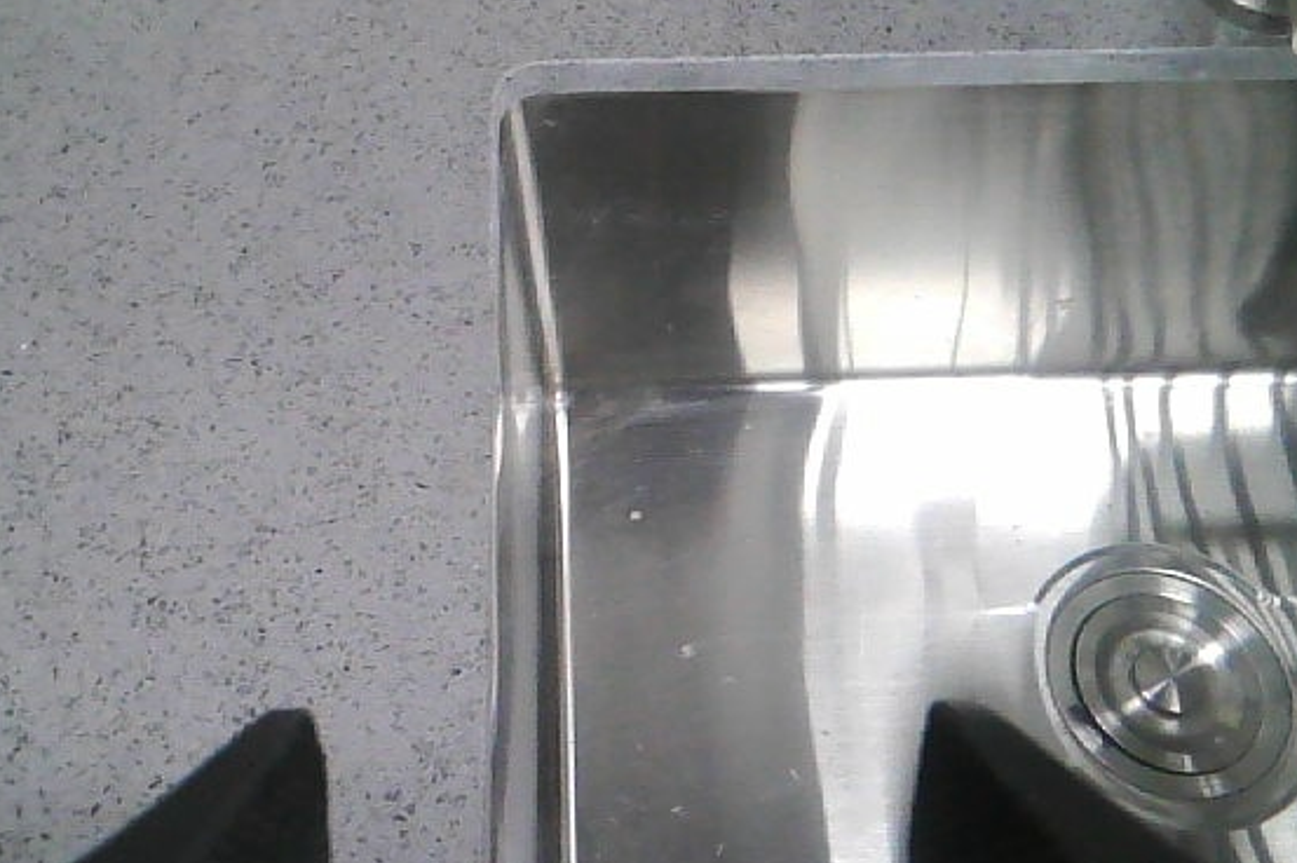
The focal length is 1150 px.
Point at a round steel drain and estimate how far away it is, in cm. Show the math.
Pixel: (1159, 664)
Opposite edges: (1168, 552), (1168, 800)
Span in the image = 800 − 552 = 248 px
Physical span ≈ 12.0 cm
Distance from the camera = focal length × physical span ÷ span in the image = 1150 × 12.0 ÷ 248 = 55.6 cm
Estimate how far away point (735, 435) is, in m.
0.576
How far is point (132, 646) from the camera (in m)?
0.313
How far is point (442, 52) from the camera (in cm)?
42.3
